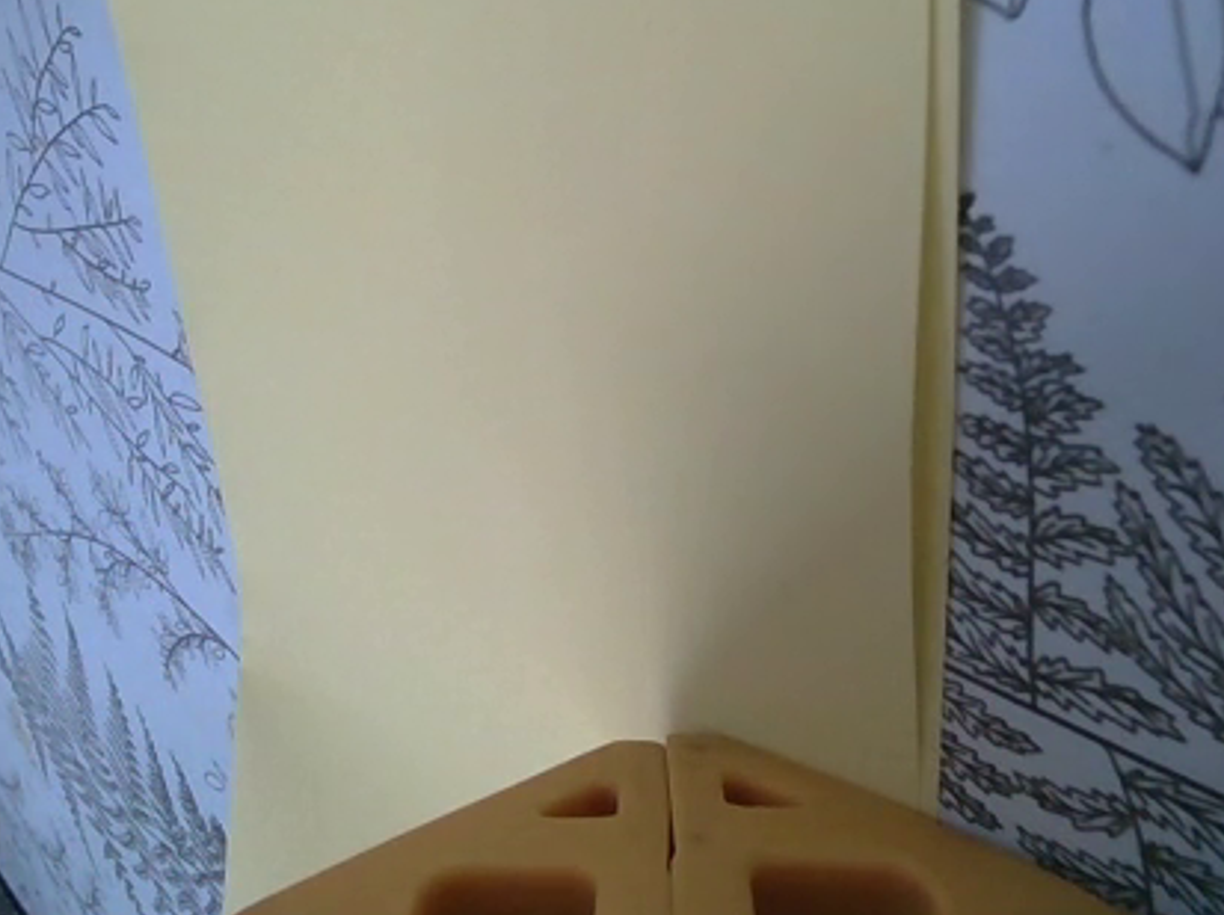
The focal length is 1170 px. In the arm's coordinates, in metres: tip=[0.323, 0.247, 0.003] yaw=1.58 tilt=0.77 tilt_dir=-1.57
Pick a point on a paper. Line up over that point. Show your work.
Paper: at (582, 199)
Spot straight below the gripper: (685, 792)
Error right in the image: about -0.009 m
Error up in the image: about 0.048 m
Image right, in the arm's axes = (cos(yaw), sin(yaw)) = (cos(1.58), sin(1.58)) = (-0.009, 1.000)
Image up, in the arm's axes = (-sin(yaw), cos(yaw)) = (-1.000, -0.009)
Move = error right * image right + error up * image up = -0.009 * (-0.009, 1.000) + 0.048 * (-1.000, -0.009) = (-0.048, -0.009) m
Target = tip + move = (0.323, 0.247) + (-0.048, -0.009) = (0.275, 0.238) m
Length of the move = sqrt((-0.048)^2 + (-0.009)^2) = 0.049 m
Lined up to begin with (within 0.02 m)? 0.049 >= 0.02, so no
